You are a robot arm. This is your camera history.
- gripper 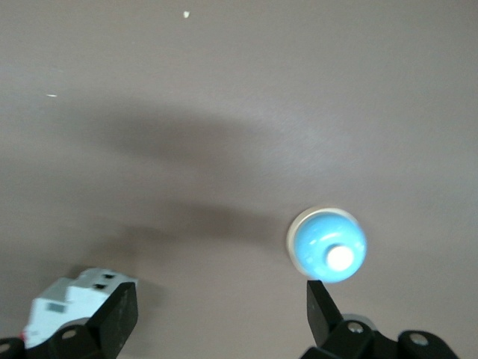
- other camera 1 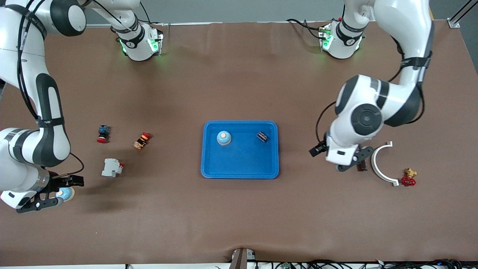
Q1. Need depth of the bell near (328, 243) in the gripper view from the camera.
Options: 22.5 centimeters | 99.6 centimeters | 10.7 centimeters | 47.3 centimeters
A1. 22.5 centimeters

